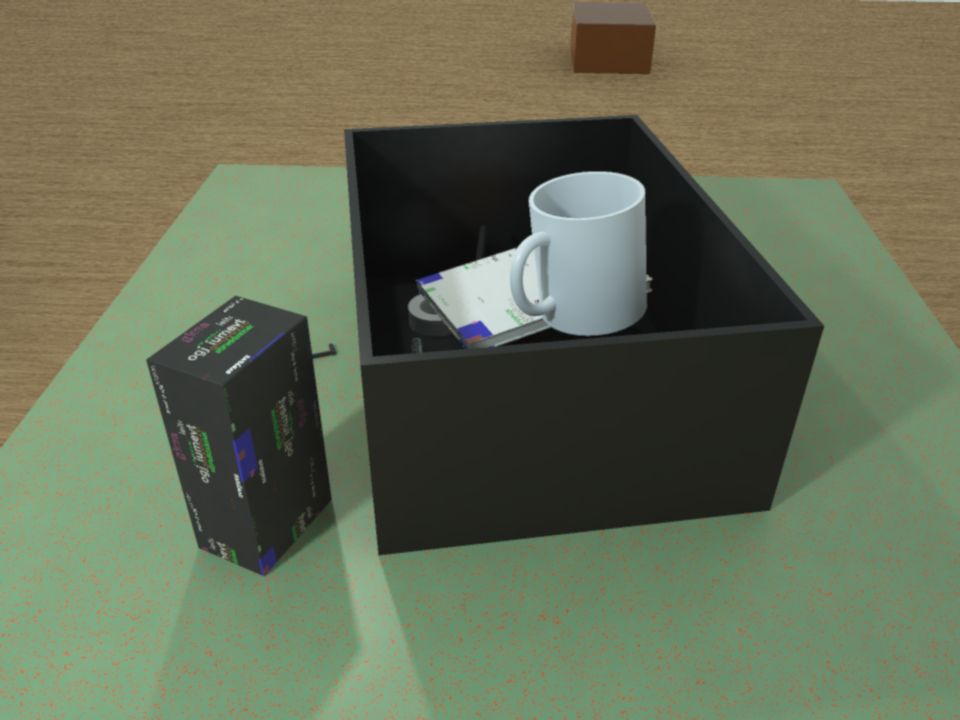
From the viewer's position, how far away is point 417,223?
890mm

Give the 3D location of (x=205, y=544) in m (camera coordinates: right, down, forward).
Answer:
(-0.197, 0.132, 0.602)

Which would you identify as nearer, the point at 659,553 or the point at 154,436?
the point at 659,553

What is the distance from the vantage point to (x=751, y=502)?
2.085 ft

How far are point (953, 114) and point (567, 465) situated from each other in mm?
3389

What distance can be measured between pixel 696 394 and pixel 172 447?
349 mm

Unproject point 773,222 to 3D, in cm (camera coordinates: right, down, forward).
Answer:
(36.6, -17.1, 104.6)

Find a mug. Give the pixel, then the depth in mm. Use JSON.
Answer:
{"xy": [586, 253], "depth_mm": 611}

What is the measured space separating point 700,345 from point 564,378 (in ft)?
0.295

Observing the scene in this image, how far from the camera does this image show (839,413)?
741 millimetres

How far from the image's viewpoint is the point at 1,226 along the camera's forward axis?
2.444 m

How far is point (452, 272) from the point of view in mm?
758

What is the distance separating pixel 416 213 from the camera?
883 mm

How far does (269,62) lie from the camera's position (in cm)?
376.7

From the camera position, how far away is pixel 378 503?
22.66 inches

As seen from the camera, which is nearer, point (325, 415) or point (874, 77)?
point (325, 415)

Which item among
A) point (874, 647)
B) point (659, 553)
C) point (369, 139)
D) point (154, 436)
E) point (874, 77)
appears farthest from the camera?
point (874, 77)

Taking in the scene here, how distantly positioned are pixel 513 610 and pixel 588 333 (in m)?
0.216
